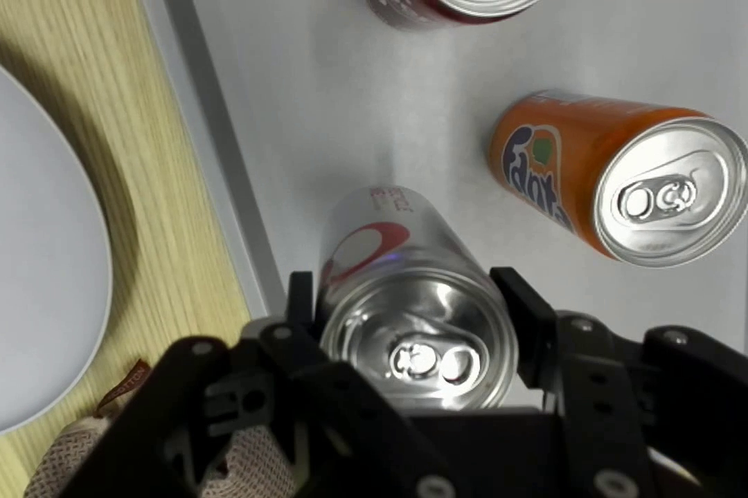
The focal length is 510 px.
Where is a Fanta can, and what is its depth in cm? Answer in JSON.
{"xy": [623, 167], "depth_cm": 17.2}
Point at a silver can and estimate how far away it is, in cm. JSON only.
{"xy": [413, 317], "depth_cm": 13.7}
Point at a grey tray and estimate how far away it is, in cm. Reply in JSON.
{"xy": [336, 104], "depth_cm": 26.1}
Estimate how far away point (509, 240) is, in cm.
28.8
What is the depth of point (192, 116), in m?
0.248
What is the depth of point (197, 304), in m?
0.304
